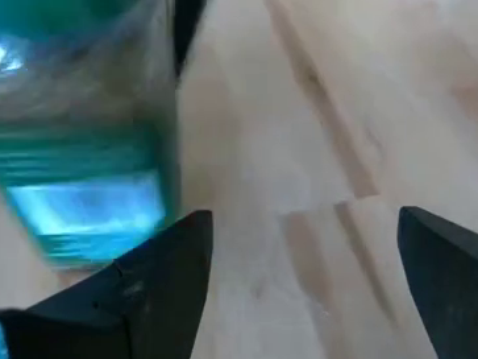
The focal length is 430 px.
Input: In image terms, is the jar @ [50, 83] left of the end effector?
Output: yep
